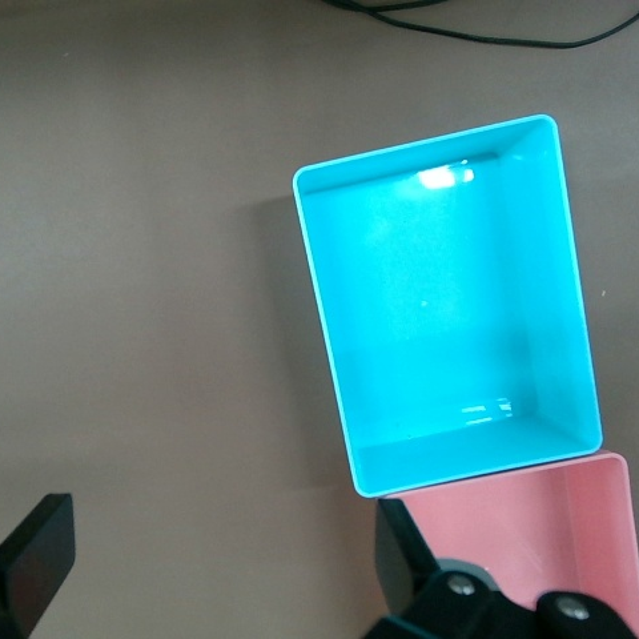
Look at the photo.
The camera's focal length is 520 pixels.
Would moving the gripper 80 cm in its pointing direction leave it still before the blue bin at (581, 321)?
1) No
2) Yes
1) No
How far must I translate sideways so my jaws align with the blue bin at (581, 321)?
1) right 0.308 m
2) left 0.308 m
1) right 0.308 m
